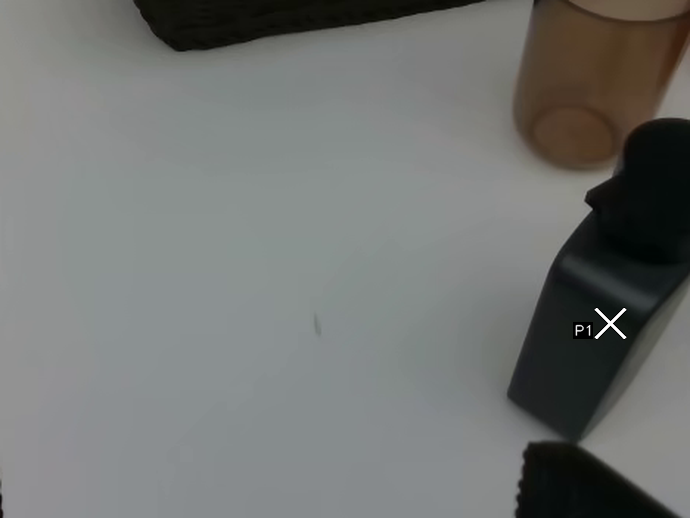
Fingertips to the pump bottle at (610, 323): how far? 0.197 m
